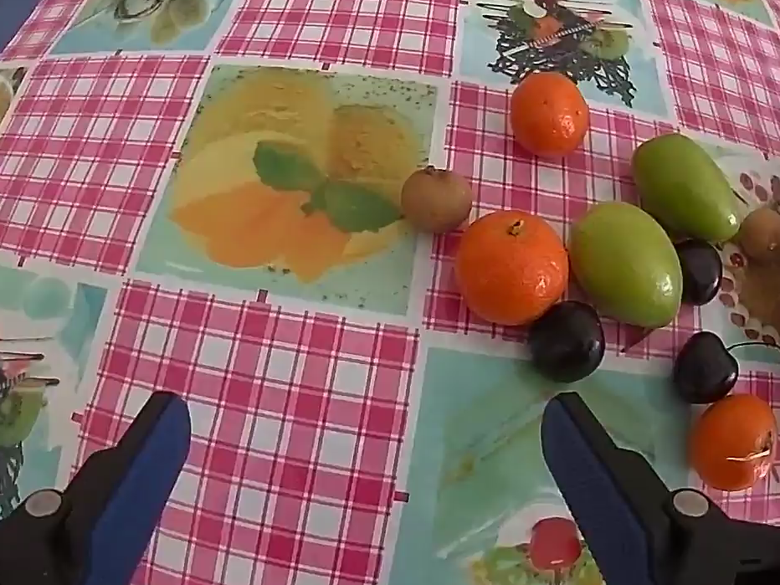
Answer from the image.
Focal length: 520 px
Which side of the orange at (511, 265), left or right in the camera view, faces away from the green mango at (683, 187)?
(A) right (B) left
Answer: (B)
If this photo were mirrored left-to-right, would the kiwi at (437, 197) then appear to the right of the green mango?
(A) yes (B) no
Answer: (A)
